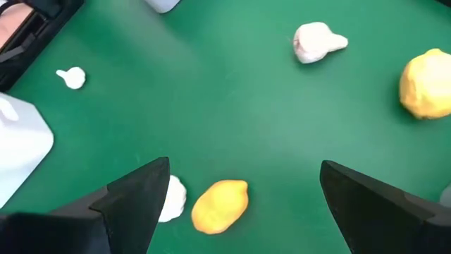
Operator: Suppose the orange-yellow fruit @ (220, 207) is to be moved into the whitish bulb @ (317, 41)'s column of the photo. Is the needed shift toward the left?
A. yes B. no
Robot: B.
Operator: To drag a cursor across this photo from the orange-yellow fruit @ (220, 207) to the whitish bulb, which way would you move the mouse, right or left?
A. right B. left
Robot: A.
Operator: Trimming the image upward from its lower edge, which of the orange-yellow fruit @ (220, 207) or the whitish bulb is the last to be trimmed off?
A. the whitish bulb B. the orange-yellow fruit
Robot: A.
